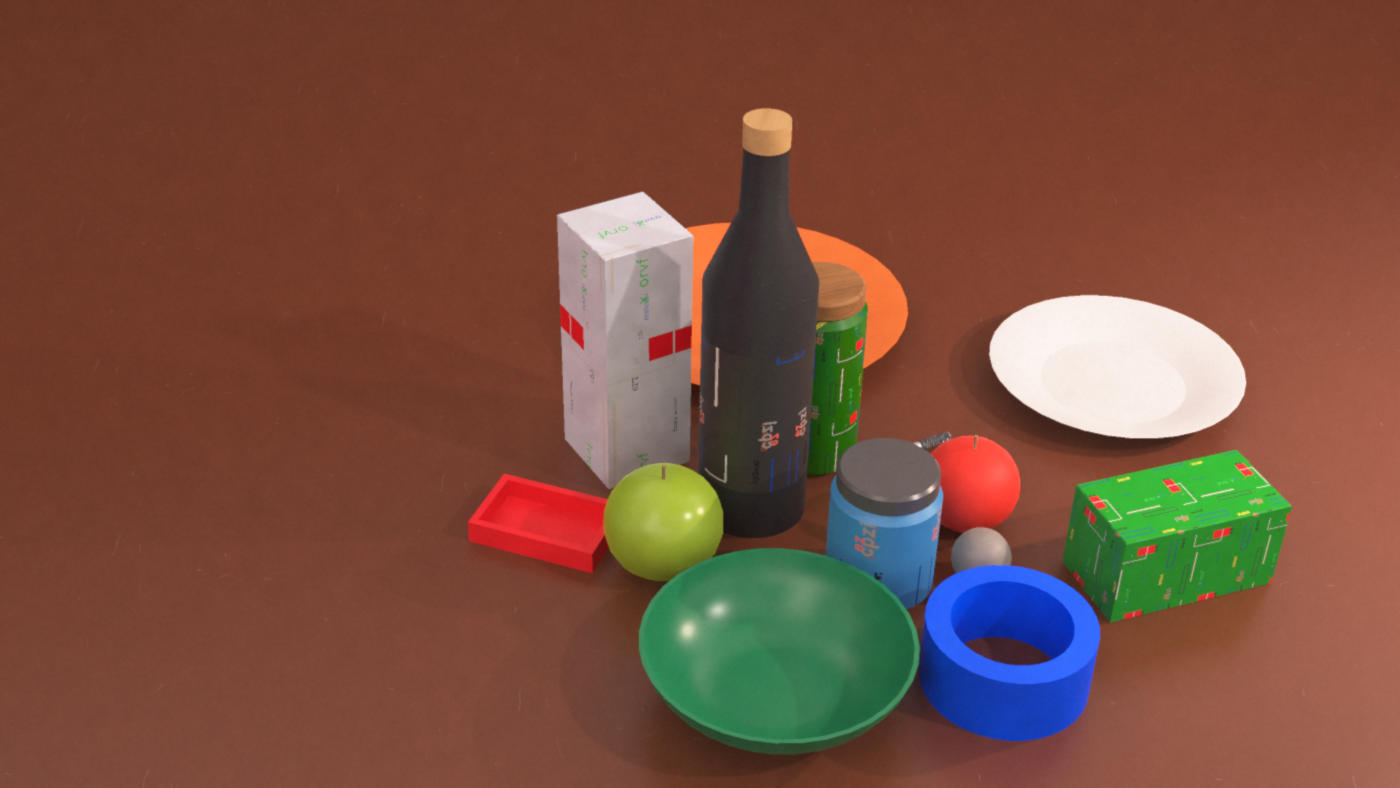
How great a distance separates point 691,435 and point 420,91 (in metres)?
0.638

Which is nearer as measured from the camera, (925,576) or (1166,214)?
(925,576)

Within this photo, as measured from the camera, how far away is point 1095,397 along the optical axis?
1355 mm

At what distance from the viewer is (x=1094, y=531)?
3.775ft

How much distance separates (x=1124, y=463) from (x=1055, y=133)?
0.531 metres

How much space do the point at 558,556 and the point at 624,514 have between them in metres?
0.072

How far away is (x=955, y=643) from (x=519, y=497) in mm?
343

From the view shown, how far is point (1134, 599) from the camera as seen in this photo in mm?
1148

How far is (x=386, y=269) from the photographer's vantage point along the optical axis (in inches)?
59.00

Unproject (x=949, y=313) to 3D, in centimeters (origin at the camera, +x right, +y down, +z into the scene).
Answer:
(20.6, -6.7, 145.7)

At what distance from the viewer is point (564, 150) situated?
66.16 inches

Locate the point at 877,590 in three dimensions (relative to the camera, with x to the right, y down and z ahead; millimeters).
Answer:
(112, 124, 1114)

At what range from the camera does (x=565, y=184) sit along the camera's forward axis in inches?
64.01

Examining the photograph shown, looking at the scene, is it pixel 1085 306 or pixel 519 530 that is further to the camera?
pixel 1085 306

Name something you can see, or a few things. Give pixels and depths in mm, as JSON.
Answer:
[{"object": "box", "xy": [626, 335], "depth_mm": 1191}, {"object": "ball", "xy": [980, 550], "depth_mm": 1156}]

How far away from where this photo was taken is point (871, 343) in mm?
1390

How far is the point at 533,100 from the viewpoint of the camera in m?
1.767
